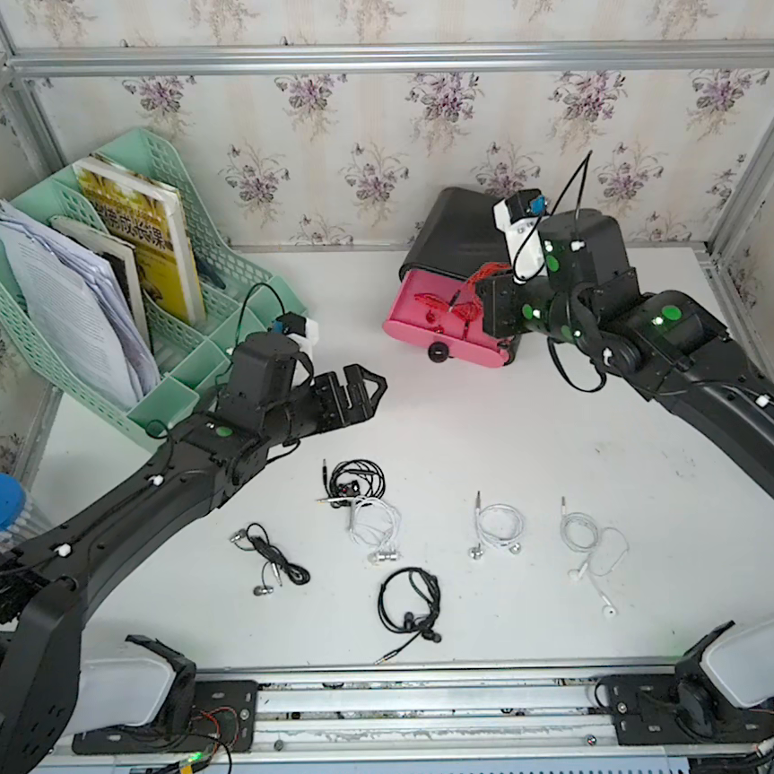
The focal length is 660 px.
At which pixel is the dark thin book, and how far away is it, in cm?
(117, 254), 93.0 cm
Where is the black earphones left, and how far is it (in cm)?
(255, 536), 87.8 cm
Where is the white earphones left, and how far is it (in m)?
(374, 524), 0.897 m
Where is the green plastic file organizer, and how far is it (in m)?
(239, 313), 1.027 m
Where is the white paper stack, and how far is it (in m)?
(70, 290), 0.848 m
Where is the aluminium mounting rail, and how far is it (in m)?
(373, 708), 0.766 m
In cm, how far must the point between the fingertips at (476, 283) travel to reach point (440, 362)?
18.6
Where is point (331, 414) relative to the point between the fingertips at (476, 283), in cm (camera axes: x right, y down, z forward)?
-16.8, 15.0, -1.9
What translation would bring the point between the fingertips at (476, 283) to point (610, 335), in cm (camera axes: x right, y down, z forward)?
7.8, 5.2, -22.9
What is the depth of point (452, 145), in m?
1.115
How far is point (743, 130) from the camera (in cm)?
107.4
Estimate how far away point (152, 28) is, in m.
0.949
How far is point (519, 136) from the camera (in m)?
1.108
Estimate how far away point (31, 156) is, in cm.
105.5
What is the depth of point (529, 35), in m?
0.971
